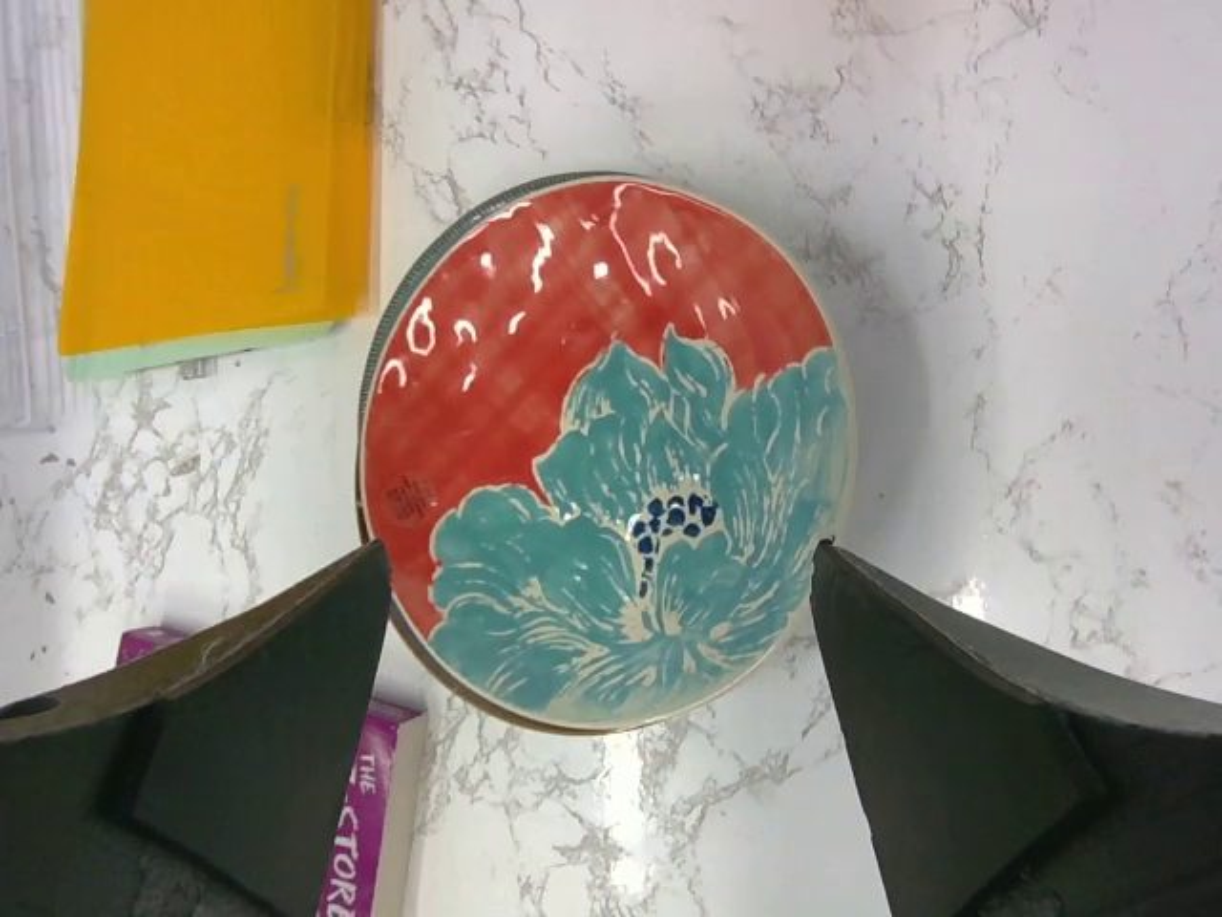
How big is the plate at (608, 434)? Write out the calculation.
True span ≈ 21.6 cm
Edge pixels: (606, 174), (606, 730)
Span in the image = 730 − 174 = 556 px
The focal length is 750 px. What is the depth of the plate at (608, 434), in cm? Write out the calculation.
Depth = focal length × true span ÷ span in the image = 750 × 21.6 ÷ 556 = 29.1 cm
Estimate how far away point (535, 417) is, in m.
0.322
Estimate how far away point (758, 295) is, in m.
0.273
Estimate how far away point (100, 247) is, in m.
0.465
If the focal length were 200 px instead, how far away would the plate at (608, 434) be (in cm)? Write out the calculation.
Depth = focal length × true span ÷ span in the image = 200 × 21.6 ÷ 556 = 7.8 cm
